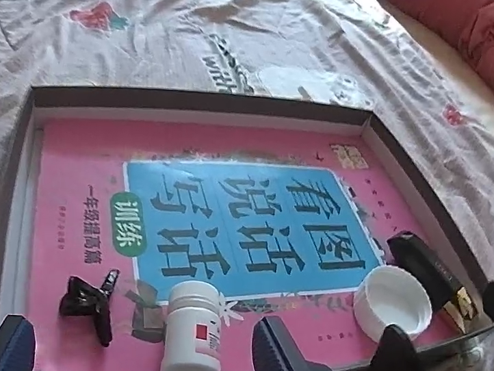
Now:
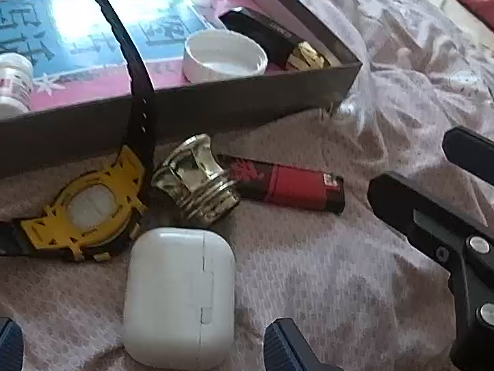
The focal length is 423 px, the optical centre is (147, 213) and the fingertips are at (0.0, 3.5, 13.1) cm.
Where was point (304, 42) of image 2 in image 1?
[461, 288]
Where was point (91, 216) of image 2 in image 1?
out of view
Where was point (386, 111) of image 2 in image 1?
out of view
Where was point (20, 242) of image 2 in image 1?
out of view
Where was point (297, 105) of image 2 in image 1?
[443, 354]
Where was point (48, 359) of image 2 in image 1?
out of view
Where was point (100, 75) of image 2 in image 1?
[278, 308]
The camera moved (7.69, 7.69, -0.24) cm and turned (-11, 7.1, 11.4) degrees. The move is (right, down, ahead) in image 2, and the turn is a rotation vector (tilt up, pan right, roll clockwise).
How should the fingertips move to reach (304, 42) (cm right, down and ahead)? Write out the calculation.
Same point in image 1: (461, 288)
Lens distortion: too large to triangulate
Depth by eye ≈ 24.5 cm
Right of the camera ≈ 10.2 cm
Down from the camera ≈ -11.0 cm
Offset = (right, down, depth) - fingertips = (10.2, -11.0, 24.5) - (0.0, 3.5, 13.1) = (10.2, -14.5, 11.4) cm
If I closed now, would that point be between the fingertips? no
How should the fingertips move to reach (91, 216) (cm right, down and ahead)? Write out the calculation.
Same point in image 1: out of view, so can't triangulate
Depth by eye ≈ 19.1 cm
Right of the camera = (x - centre x) * depth / focal length = (91 - 147) * 19.1 / 423 = -2.5 cm
Down from the camera = (y - centre y) * depth / focal length = (216 - 213) * 19.1 / 423 = 0.1 cm
Offset = (right, down, depth) - fingertips = (-2.5, 0.1, 19.1) - (0.0, 3.5, 13.1) = (-2.5, -3.4, 6.0) cm
If I closed now, would that point be between the fingertips? no
